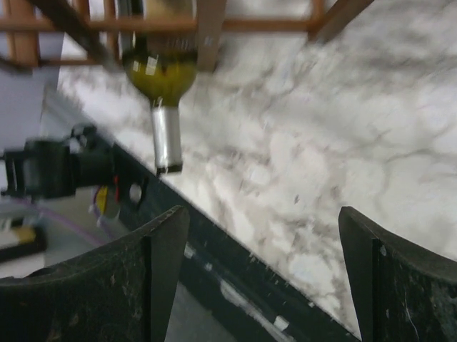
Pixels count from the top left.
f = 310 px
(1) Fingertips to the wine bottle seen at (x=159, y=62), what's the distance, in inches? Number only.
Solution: 9.1
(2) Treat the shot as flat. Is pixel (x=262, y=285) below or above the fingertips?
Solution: below
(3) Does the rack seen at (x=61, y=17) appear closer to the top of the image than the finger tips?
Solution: yes
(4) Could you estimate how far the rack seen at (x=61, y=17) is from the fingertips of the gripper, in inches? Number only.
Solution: 8.0
